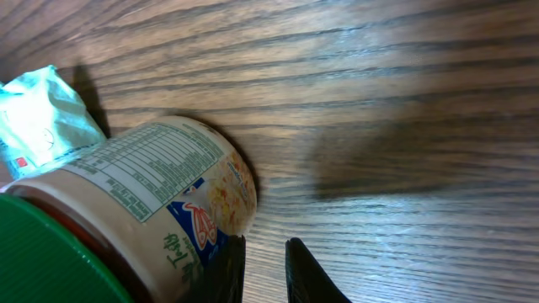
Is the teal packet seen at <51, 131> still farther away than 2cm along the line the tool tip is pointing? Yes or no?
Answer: Yes
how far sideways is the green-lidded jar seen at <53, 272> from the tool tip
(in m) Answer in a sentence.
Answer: The arm's lateral step to align the jaws with the green-lidded jar seen at <53, 272> is 0.048m left.
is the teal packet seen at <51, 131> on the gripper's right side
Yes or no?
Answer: No
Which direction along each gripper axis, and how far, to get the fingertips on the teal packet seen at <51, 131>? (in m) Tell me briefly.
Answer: Shift 0.099m left, 0.027m up and 0.044m forward.
